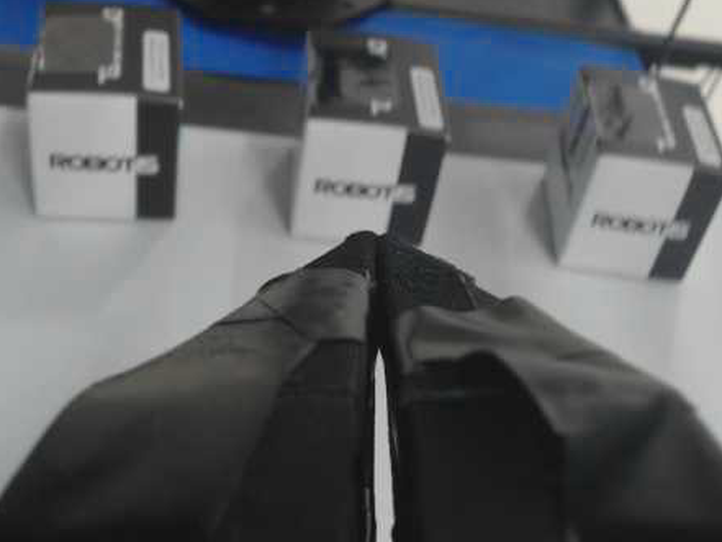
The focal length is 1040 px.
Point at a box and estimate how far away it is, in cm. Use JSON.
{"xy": [105, 97], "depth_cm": 33.4}
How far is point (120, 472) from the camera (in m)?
0.068
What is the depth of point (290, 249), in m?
0.373
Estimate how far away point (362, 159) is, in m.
0.355
